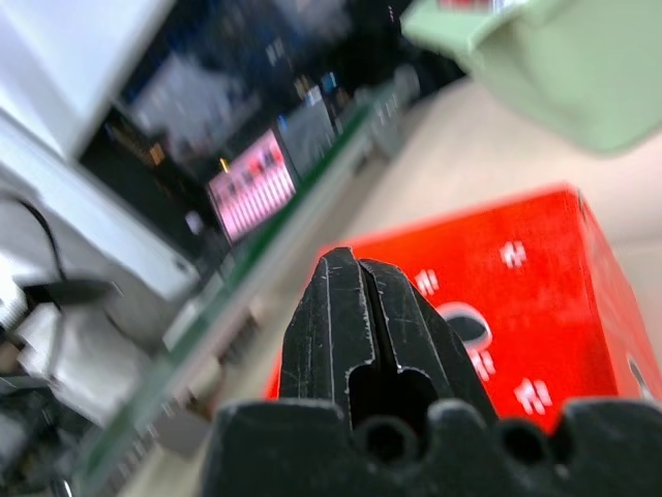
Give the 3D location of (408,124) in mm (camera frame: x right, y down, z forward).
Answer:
(123, -187, 620)

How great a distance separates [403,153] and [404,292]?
51.4 centimetres

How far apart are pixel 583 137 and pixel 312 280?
31.1cm

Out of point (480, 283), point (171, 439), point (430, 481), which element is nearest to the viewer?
point (430, 481)

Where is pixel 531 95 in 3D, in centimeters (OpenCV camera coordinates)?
(14.8, -11.1, 29.5)

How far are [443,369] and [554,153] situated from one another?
347mm

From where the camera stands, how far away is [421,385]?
60 mm

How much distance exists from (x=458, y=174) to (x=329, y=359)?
408 millimetres

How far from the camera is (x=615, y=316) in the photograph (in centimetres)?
14.0

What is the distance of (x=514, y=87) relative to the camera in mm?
294

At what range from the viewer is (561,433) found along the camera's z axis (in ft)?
0.164

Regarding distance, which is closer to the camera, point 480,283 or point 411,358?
point 411,358

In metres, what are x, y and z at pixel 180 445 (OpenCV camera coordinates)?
(-0.157, 0.212, 0.433)

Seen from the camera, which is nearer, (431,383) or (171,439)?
(431,383)

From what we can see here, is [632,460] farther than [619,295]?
No

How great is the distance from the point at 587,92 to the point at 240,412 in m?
0.334

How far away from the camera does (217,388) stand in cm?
47.9

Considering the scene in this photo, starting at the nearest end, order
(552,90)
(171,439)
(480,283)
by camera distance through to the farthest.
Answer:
(480,283)
(552,90)
(171,439)

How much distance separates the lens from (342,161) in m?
0.562

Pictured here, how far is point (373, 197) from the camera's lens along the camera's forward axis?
0.537 m

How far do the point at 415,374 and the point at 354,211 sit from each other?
49.0 centimetres

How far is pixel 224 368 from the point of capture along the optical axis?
50.0 centimetres

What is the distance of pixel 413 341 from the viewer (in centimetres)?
6.5
